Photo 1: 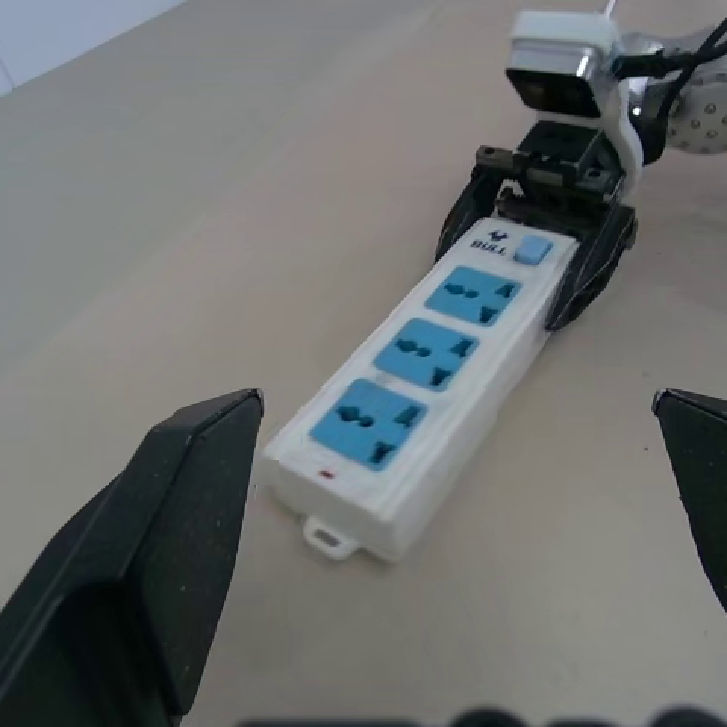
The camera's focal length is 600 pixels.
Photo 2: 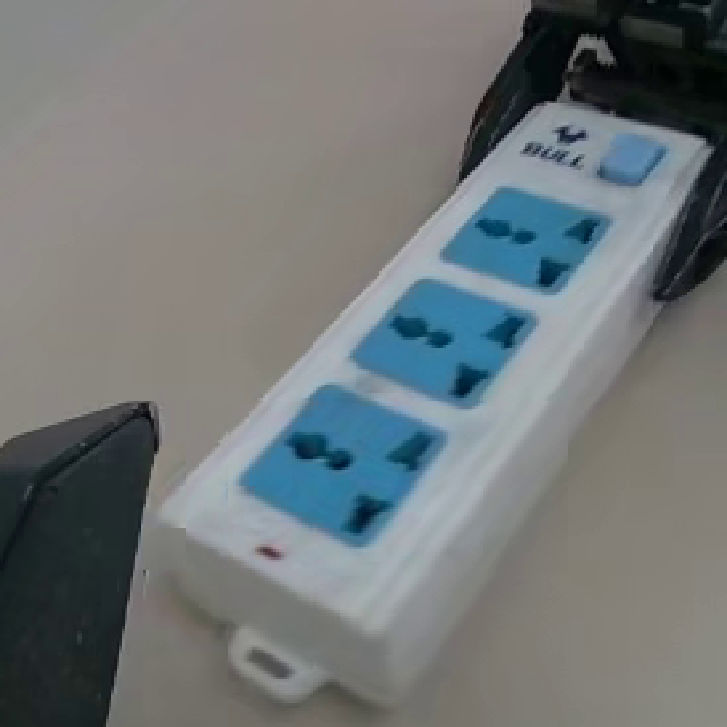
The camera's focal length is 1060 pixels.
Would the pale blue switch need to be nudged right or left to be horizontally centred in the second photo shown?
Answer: Left.
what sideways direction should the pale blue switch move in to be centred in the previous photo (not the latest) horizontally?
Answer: Left.
